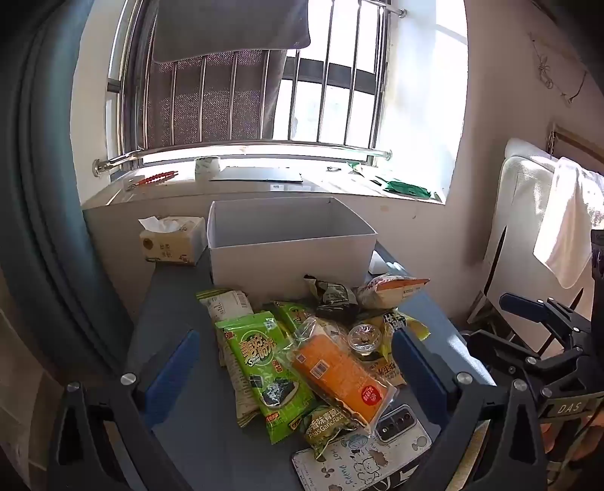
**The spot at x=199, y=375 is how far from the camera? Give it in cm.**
26.3 centimetres or so.

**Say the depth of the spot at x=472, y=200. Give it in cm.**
Around 70.2 centimetres.

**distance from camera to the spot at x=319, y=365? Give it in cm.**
Its depth is about 24.4 centimetres.

